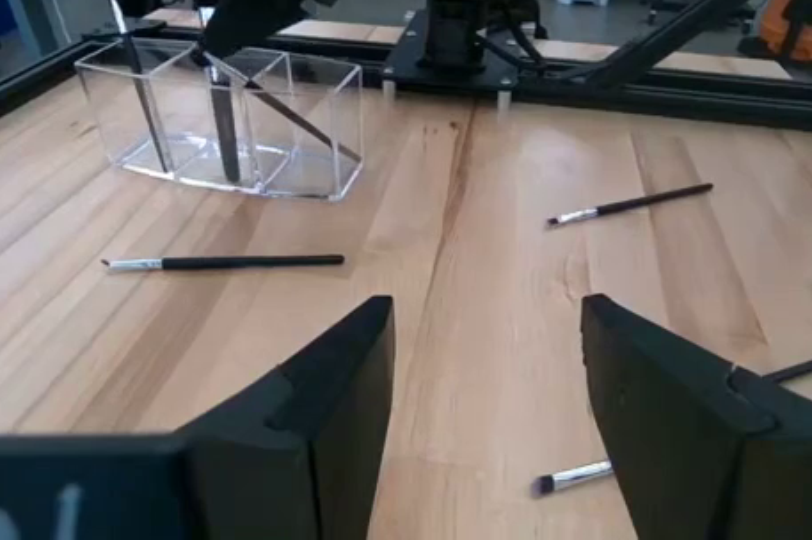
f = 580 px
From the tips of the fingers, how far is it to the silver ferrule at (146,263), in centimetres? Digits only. 29
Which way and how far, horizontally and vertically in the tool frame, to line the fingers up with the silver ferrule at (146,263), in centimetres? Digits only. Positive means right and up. [-18, -8]
